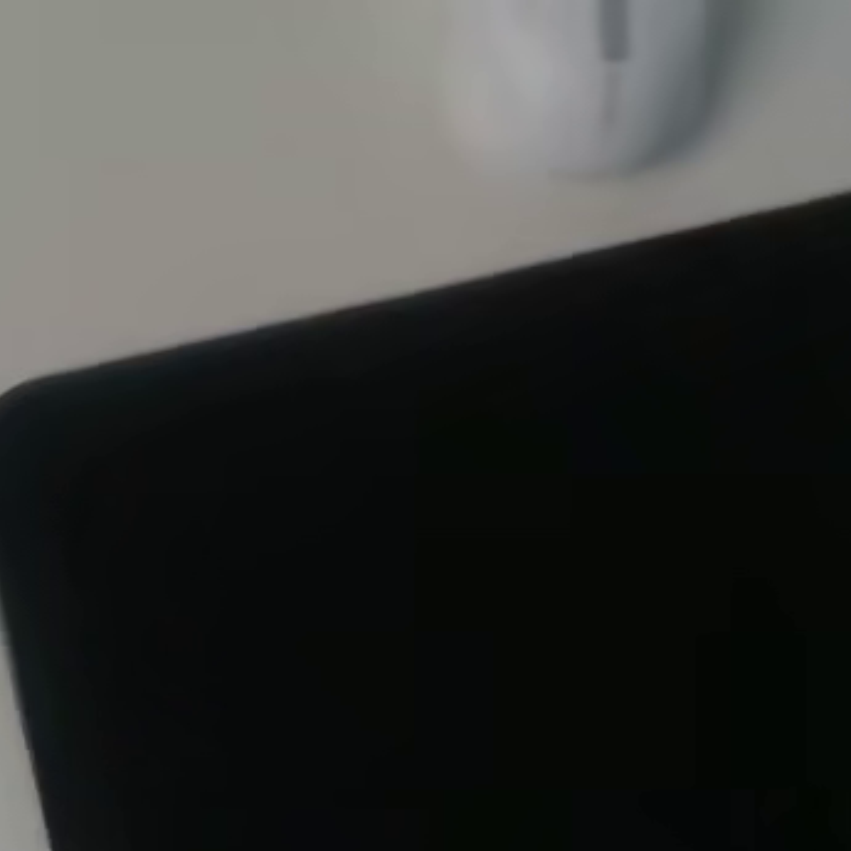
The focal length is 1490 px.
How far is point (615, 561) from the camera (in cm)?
33.4
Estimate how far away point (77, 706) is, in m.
0.316
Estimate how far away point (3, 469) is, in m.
0.320
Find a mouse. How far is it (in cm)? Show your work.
Position in the image: (600, 75)
Edges: (457, 87), (716, 87)
Span in pixels = 716 − 457 = 259 px
True span ≈ 6.0 cm
Depth = focal length × true span / span in pixels = 1490 × 6.0 / 259 = 34.5 cm
